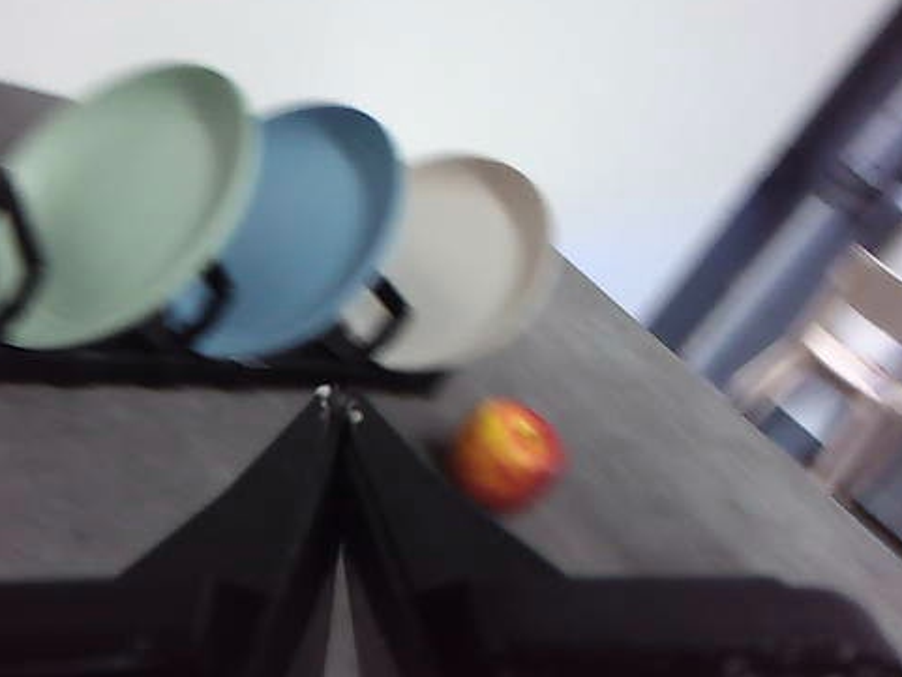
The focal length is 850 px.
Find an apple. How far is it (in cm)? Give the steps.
Pixel: (505, 454)
Opposite edges: (466, 418), (541, 492)
Apparent size = sqrt((541 - 466)**2 + (492 - 418)**2) = 105 px
True size ~ 6.7 cm
Distance from the camera = focal length * true size / apparent size = 850 * 6.7 / 105 = 54.2 cm
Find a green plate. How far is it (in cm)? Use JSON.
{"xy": [130, 182], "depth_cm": 52.3}
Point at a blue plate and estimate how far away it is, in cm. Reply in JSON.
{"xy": [310, 242], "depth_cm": 55.8}
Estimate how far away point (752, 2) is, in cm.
126.4
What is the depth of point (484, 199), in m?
0.704
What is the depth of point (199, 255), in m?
0.433
